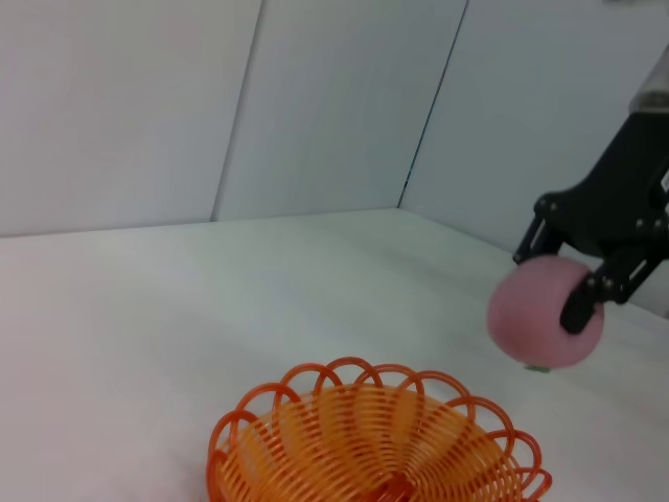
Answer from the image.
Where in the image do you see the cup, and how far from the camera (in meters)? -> I can't see the cup here.
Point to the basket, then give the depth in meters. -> (375,436), 0.33m
